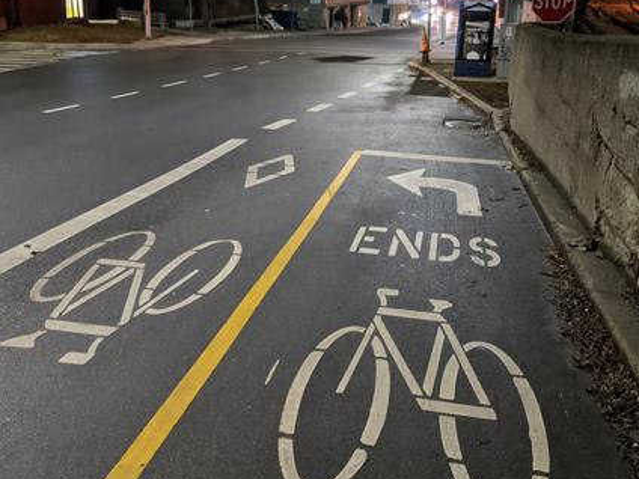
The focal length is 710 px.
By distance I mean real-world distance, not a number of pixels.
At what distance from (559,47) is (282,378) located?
671 cm

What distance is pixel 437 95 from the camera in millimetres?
18651

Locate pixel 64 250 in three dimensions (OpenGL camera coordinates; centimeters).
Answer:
(-229, -10, -632)

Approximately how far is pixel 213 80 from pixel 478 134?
31.2ft

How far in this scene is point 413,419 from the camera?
12.9 ft

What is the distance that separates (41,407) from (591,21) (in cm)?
2945

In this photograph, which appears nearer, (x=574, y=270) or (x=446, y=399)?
(x=446, y=399)

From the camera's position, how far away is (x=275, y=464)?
3530mm

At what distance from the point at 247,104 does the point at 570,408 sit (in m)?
12.6

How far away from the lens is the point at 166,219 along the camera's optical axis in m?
7.34

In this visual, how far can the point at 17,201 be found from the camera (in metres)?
7.92

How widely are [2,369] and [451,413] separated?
8.91ft

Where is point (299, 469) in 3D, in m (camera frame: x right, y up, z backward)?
(-0.10, -1.14, -3.49)

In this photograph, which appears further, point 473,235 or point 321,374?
point 473,235

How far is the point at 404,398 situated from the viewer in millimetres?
4134

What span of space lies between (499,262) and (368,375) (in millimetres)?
2640

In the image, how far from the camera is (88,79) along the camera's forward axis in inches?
790

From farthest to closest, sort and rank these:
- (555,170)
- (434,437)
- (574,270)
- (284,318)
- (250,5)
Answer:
1. (250,5)
2. (555,170)
3. (574,270)
4. (284,318)
5. (434,437)

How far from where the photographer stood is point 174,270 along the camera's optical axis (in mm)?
5939

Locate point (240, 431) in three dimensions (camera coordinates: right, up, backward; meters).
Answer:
(-0.42, -1.03, -3.78)

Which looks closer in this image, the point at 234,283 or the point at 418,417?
the point at 418,417

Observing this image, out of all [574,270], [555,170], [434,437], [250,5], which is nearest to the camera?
[434,437]

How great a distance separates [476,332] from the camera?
5046mm
